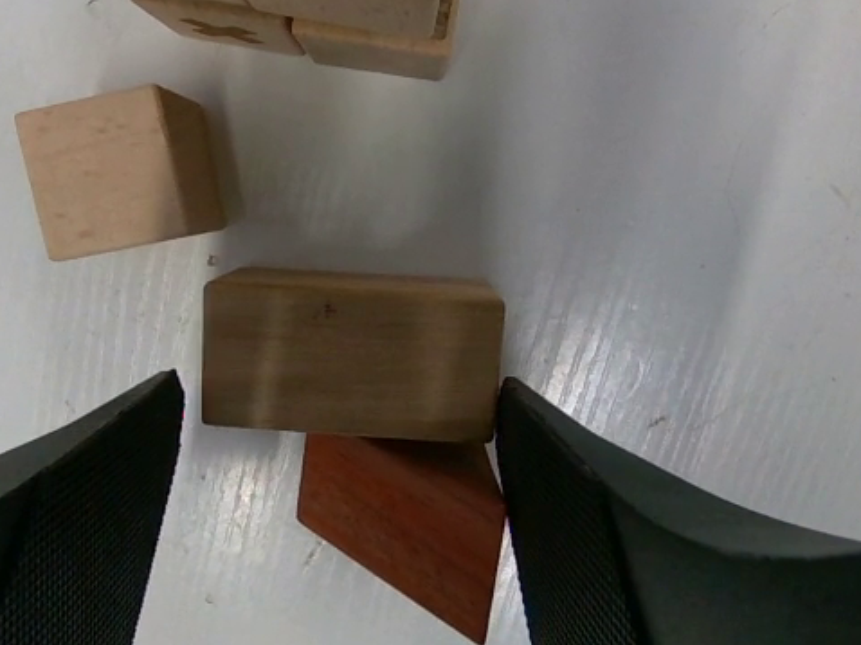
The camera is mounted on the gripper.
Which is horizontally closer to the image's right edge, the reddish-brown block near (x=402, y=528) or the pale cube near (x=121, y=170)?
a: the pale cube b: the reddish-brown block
b
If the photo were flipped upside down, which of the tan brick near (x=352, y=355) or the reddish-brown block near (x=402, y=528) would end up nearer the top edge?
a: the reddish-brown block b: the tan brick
a
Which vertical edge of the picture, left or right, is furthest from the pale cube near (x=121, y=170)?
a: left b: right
b
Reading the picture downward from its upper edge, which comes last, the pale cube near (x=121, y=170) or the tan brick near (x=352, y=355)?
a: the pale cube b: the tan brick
b
